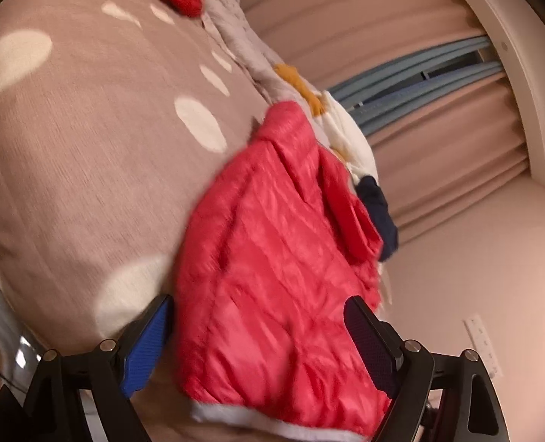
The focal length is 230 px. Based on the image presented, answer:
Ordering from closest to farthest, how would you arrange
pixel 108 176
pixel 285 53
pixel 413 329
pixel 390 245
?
pixel 108 176 → pixel 390 245 → pixel 413 329 → pixel 285 53

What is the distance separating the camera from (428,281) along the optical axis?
1.16m

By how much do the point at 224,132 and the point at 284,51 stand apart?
1.35 metres

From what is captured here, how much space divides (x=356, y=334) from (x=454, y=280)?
1415 millimetres

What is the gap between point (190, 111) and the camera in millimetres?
181

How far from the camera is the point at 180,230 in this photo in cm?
12.0

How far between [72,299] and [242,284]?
0.08 m

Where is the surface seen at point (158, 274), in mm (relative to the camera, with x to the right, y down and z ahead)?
(-54, 25, 101)

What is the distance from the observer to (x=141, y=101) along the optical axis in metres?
0.13

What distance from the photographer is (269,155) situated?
8.87 inches

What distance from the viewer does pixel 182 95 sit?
0.18 metres

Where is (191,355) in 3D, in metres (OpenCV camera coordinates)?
(-0.031, 0.052, 0.076)

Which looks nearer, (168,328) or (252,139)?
(168,328)

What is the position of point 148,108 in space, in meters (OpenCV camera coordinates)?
(-0.083, -0.078, 0.130)

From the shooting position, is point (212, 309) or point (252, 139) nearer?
point (212, 309)

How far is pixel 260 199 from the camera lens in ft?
0.54

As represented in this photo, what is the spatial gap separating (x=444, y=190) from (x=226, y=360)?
70.11 inches

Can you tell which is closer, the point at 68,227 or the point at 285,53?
the point at 68,227

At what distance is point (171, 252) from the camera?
0.11 meters

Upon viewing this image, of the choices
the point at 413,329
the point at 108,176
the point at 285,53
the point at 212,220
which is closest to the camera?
the point at 108,176

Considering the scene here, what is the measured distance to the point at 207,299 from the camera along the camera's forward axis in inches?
3.62

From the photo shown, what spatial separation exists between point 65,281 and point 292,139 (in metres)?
0.27

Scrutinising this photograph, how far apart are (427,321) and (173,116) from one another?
4.451ft
